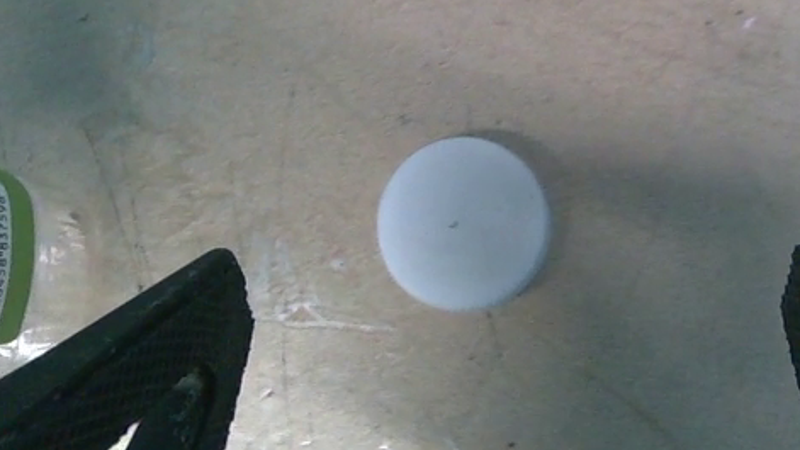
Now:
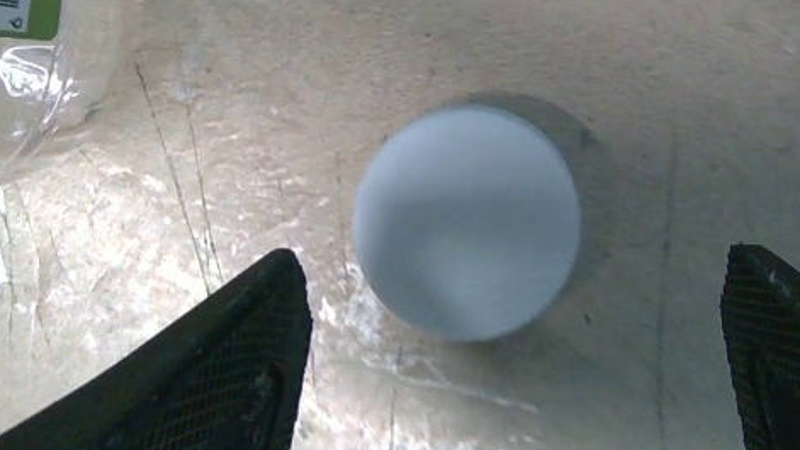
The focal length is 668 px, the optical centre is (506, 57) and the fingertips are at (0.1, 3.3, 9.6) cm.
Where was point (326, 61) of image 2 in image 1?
[218, 102]
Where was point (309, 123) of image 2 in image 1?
[209, 146]
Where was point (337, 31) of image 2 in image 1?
[224, 80]
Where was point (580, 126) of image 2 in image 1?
[399, 111]
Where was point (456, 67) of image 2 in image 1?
[308, 87]
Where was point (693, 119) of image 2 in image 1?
[479, 91]
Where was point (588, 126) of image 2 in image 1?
[405, 110]
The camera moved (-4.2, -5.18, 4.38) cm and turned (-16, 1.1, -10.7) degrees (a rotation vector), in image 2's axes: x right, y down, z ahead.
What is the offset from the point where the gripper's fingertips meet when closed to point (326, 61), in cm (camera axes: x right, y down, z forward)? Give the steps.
In image 1: (218, 102)
Lens distortion: small
Corrected for the turn = (218, 102) rotated by (16, -1.1, 10.7) degrees = (207, -145)
Parallax in y = -145 − 61 = -206 px
Pixels from centre = -145 − 57 = -202 px
Depth = (focal length × move down − pixels from centre × move ahead) / parallax = (668 × (-5.18) − (-202) × 4.38) / (-206) = (-3460.24 − (-884.76)) / (-206) = -2575.48 / (-206) = 12.5 cm
Right of the camera = (x − centre x) × depth / focal length = (326 − 506) × 12.5 / 668 = -3.4 cm
Down from the camera = (y − centre y) × depth / focal length = (61 − 57) × 12.5 / 668 = 0.1 cm
From the fingertips = (right, down, depth) − fingertips = (-3.4, 0.1, 12.5) − (0.1, 3.3, 9.6) = (-3.5, -3.2, 2.9) cm
Would closing now pinch that exact spot? no
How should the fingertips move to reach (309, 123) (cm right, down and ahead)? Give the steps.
In image 1: (209, 146)
Lens distortion: small
Corrected for the turn = (209, 146) rotated by (16, -1.1, 10.7) degrees = (195, -100)
Parallax in y = -100 − 123 = -223 px
Pixels from centre = -100 − 57 = -157 px
Depth = (focal length × move down − pixels from centre × move ahead) / parallax = (668 × (-5.18) − (-157) × 4.38) / (-223) = (-3460.24 − (-687.66)) / (-223) = -2772.58 / (-223) = 12.4 cm
Right of the camera = (x − centre x) × depth / focal length = (309 − 506) × 12.4 / 668 = -3.7 cm
Down from the camera = (y − centre y) × depth / focal length = (123 − 57) × 12.4 / 668 = 1.2 cm
From the fingertips = (right, down, depth) − fingertips = (-3.7, 1.2, 12.4) − (0.1, 3.3, 9.6) = (-3.8, -2.1, 2.8) cm
Would closing now pinch that exact spot? no
